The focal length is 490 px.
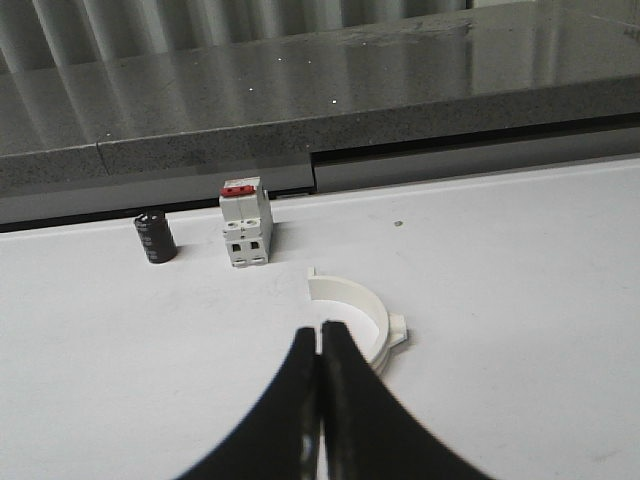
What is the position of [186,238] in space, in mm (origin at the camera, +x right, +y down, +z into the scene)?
(-141, 11, 535)

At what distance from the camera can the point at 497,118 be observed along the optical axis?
527 mm

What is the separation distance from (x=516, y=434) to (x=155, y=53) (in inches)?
40.41

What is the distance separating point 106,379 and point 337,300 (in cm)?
18.4

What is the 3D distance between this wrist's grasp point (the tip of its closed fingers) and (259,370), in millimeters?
248

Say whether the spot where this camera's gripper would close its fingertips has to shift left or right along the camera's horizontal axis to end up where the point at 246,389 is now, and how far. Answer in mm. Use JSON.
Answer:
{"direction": "left", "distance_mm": 51}

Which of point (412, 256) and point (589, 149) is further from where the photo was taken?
point (589, 149)

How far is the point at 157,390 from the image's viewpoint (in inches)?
13.72

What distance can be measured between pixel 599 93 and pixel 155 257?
48.3cm

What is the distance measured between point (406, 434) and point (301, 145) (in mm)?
489

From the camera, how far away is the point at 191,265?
0.48 meters

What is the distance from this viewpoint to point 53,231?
0.59 m

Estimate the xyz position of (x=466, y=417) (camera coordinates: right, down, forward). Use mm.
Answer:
(89, 112, 295)

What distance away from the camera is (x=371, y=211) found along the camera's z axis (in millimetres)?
530

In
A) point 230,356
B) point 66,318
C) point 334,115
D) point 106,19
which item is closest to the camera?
point 230,356

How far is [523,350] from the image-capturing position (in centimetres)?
33.4

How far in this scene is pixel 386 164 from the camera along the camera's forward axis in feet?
1.88

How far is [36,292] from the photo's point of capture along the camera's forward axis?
481mm

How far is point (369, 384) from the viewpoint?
3.36 inches

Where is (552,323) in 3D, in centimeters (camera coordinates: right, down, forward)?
(16.8, 6.8, 35.3)

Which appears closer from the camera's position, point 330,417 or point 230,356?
point 330,417

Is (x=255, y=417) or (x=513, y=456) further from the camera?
(x=513, y=456)

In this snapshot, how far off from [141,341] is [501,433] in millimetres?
272

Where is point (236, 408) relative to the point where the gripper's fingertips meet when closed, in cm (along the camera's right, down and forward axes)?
(-5.6, 8.6, 20.9)

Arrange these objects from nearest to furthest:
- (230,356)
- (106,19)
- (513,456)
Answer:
(513,456) < (230,356) < (106,19)

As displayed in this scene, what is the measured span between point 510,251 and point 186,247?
31.8cm

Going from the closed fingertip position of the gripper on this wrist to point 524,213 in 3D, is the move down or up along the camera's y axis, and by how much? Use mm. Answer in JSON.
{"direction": "up", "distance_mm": 47}
